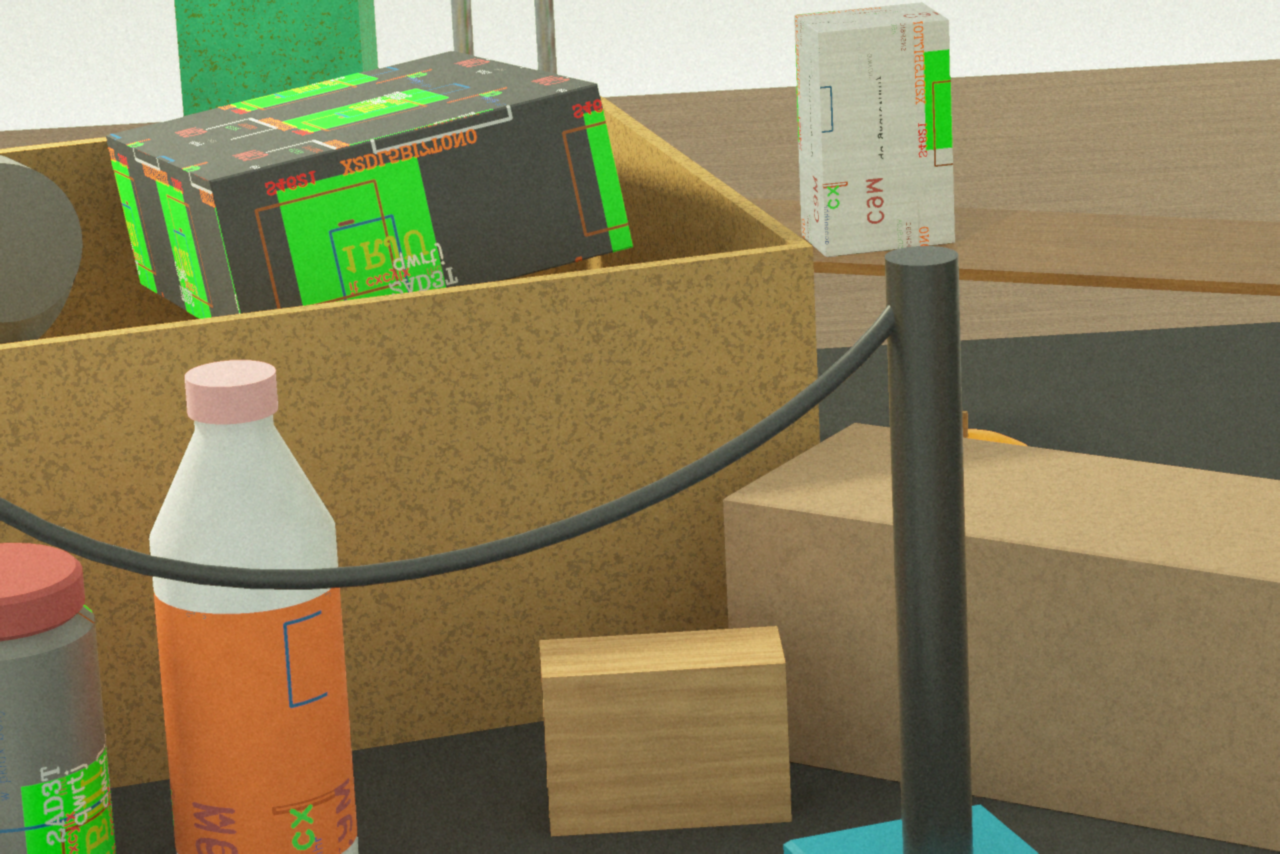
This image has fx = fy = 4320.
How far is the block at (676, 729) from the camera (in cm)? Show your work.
Actual size ≈ 8.4 cm
Edge pixels: (545, 738), (787, 723)
Apparent size = √((787 - 545)² + (738 - 723)²) = 242 px
Distance = focal length · actual size / apparent size = 4320 · 8.4 / 242 = 150.0 cm
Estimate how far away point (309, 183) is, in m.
1.59
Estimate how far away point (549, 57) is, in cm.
308.9
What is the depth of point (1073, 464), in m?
1.56
